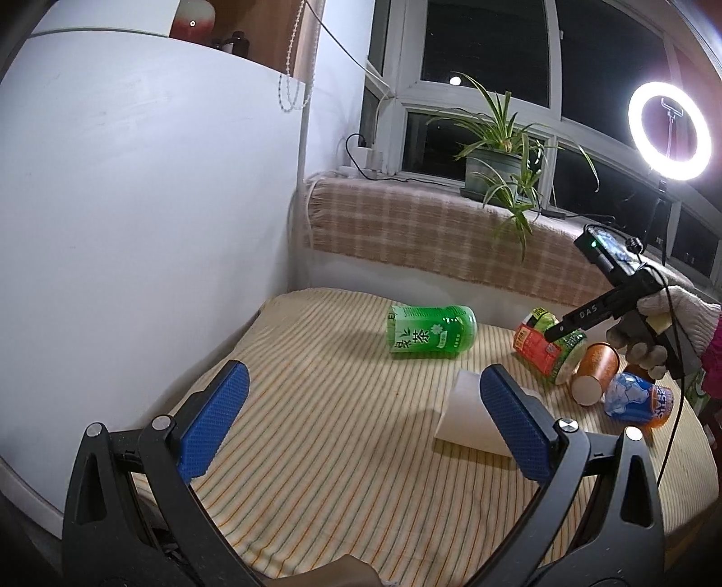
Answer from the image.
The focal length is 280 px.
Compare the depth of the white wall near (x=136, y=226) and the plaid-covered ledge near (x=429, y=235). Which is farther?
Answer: plaid-covered ledge
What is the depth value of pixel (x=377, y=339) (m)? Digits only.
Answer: 0.394
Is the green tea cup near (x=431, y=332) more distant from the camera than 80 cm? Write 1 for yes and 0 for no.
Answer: 0
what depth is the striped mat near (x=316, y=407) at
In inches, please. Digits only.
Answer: 10.6
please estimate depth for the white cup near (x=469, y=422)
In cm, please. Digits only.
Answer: 20.7
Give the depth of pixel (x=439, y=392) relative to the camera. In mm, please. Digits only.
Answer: 308
